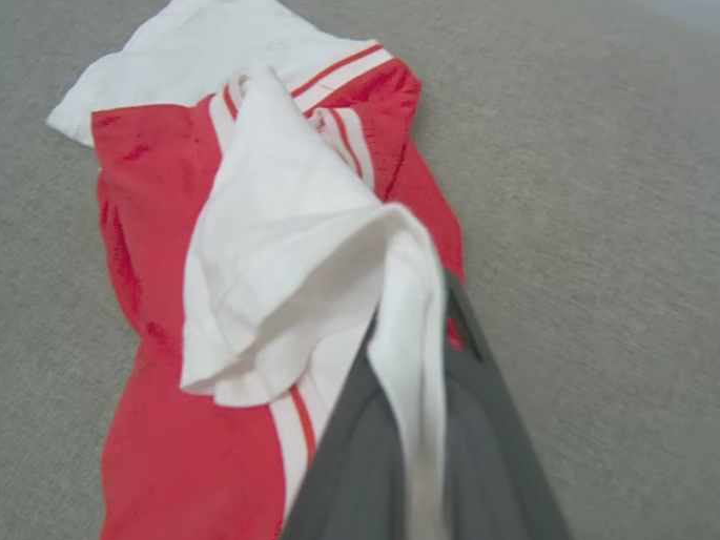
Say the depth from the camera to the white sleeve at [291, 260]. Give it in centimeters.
About 11.1 centimeters.

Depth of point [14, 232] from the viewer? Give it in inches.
Around 10.0 inches.

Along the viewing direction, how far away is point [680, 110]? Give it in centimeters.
Roughly 27.1 centimeters.

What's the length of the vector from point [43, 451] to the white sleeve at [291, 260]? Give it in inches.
roughly 6.9 inches

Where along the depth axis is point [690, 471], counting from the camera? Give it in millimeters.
196 millimeters or so.

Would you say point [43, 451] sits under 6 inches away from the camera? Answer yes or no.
No

